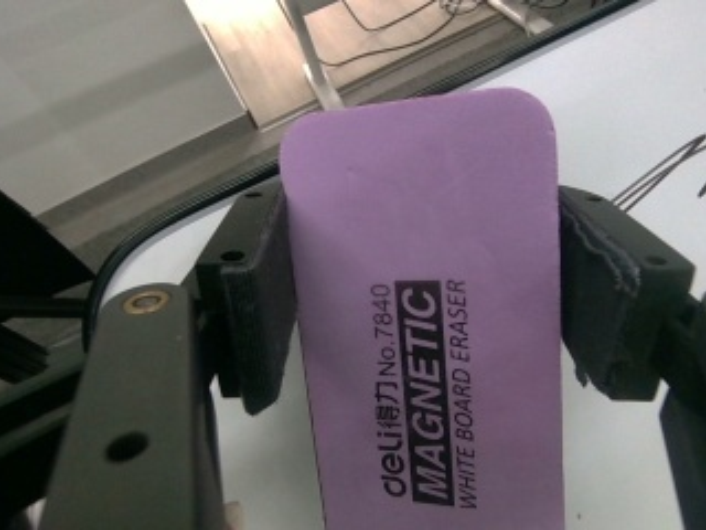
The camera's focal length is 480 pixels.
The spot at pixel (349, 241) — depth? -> It's 9.6 centimetres away.
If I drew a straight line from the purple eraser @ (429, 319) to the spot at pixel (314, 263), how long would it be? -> About 2.6 centimetres.
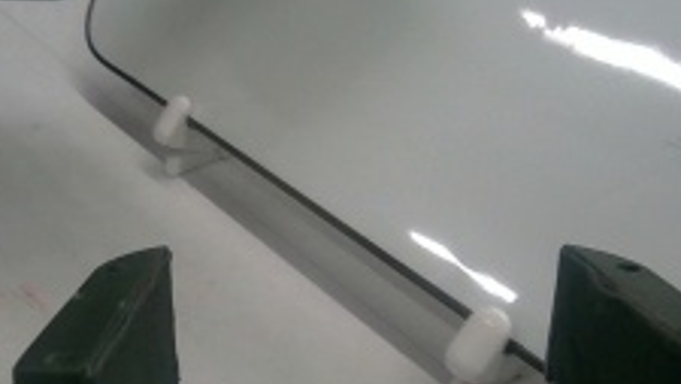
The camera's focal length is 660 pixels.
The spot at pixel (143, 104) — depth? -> It's 35.3 centimetres away.
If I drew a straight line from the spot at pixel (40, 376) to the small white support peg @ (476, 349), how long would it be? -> About 14.2 centimetres.
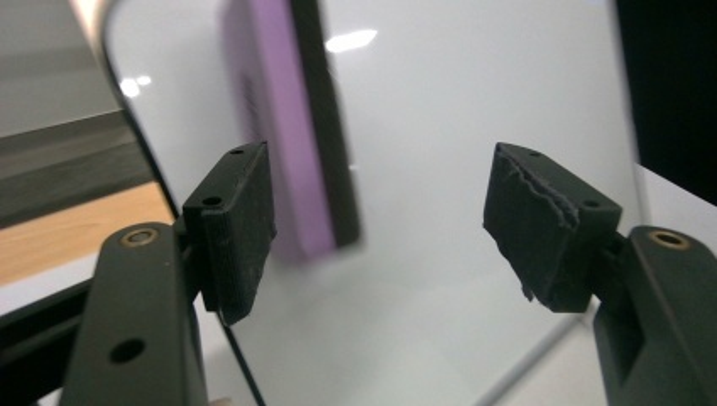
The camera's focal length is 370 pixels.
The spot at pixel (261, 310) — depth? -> It's 17.6 centimetres away.
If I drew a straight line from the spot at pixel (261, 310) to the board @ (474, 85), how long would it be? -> About 19.3 centimetres.
